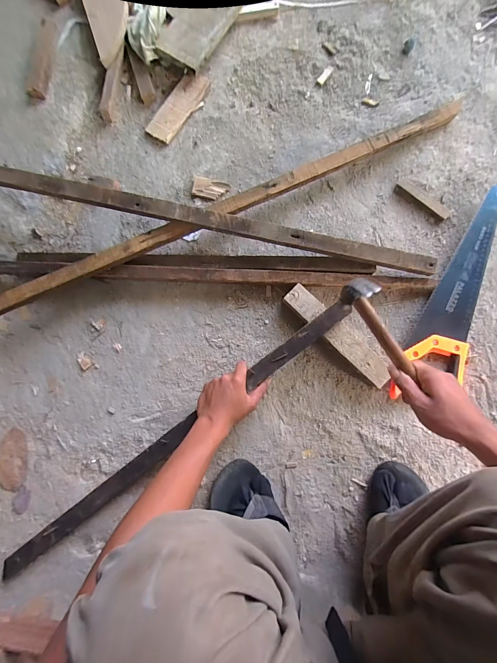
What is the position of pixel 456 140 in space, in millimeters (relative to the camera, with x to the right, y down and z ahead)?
(425, -390, 612)

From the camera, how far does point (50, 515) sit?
1.891ft

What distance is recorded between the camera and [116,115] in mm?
685

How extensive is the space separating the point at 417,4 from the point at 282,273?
2.229 ft

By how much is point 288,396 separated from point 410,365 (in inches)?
9.33

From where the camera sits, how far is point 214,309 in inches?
24.12

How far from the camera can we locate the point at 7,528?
58.1 centimetres

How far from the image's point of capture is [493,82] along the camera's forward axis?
624 millimetres

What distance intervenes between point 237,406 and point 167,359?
0.189m

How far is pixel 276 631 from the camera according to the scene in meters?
0.198

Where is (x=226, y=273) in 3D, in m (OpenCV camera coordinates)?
(-0.042, -0.112, 0.579)

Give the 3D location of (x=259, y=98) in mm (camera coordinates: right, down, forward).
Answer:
(26, -520, 671)

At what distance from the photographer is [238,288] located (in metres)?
0.611

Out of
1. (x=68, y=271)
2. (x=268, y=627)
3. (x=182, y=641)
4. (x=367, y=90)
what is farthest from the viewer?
(x=367, y=90)

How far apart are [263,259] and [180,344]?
23.9cm

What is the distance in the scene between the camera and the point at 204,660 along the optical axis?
0.475ft

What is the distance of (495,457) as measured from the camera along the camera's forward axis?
33.4 centimetres

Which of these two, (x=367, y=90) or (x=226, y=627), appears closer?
(x=226, y=627)

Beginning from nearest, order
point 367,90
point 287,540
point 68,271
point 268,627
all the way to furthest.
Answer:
point 268,627 → point 287,540 → point 68,271 → point 367,90

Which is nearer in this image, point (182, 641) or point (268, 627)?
point (182, 641)

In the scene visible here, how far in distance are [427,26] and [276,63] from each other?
1.096 feet

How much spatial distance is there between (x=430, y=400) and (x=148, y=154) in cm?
72.6

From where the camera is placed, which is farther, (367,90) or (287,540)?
(367,90)
